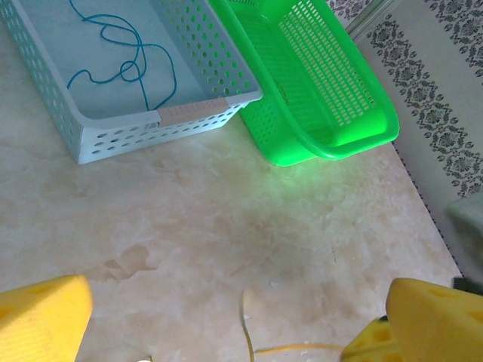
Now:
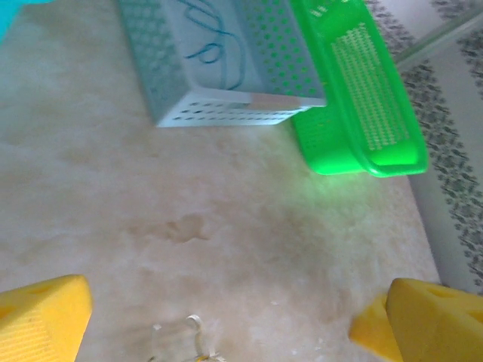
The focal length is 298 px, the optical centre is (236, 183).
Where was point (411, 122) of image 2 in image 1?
[374, 88]
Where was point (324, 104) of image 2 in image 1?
[260, 96]
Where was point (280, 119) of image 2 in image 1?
[223, 120]
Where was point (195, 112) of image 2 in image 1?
[111, 142]
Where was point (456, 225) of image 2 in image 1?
[453, 182]
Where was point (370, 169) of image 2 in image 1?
[324, 154]
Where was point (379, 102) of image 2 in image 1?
[339, 74]
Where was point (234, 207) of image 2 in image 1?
[183, 226]
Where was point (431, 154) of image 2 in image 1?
[413, 112]
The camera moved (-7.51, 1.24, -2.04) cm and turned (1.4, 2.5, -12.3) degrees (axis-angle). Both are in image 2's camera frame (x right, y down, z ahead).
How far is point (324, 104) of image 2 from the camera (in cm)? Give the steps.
Match in image 1: (260, 96)
Lens distortion: small
Without the rotation = (260, 96) rotated by (-1.4, -2.5, 12.3) degrees = (264, 110)
Disparity in x = 264 − 324 = -60 px
Pixels from centre = 264 − 236 = 28 px
Depth = (focal length × move right − pixels from centre × move ahead) / disparity = (298 × (-7.51) − 28 × (-2.04)) / (-60) = (-2237.98 − (-57.12)) / (-60) = -2180.86 / (-60) = 36.3 cm
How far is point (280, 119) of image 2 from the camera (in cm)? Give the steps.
Match in image 1: (223, 120)
Lens distortion: small
Without the rotation = (223, 120) rotated by (-1.4, -2.5, 12.3) degrees = (223, 125)
Disparity in x = 223 − 280 = -57 px
Pixels from centre = 223 − 236 = -13 px
Depth = (focal length × move right − pixels from centre × move ahead) / disparity = (298 × (-7.51) − (-13) × (-2.04)) / (-57) = (-2237.98 − 26.52) / (-57) = -2264.5 / (-57) = 39.7 cm
